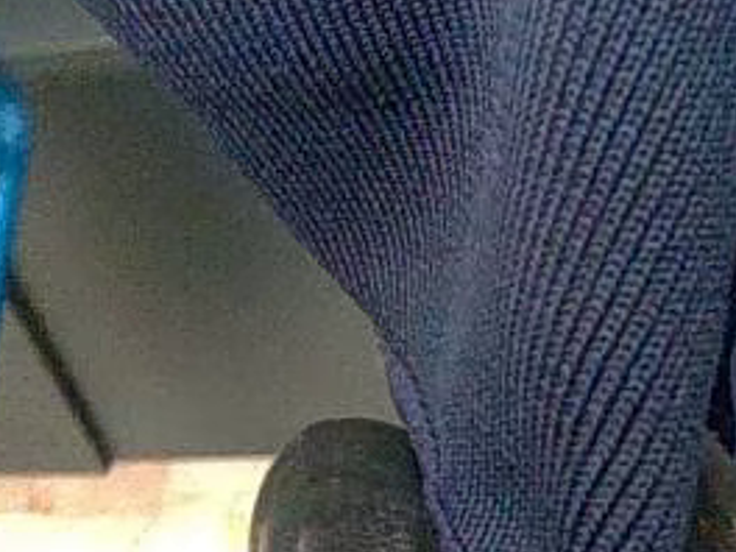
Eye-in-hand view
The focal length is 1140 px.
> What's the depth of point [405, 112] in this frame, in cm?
It's about 8.0 cm away.
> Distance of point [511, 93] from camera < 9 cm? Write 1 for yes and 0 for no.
1
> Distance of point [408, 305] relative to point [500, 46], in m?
Around 0.025 m.
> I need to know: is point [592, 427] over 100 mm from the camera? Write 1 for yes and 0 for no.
0
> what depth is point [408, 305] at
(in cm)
Approximately 8.7 cm.
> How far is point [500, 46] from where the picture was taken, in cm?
I'd estimate 6.9 cm.
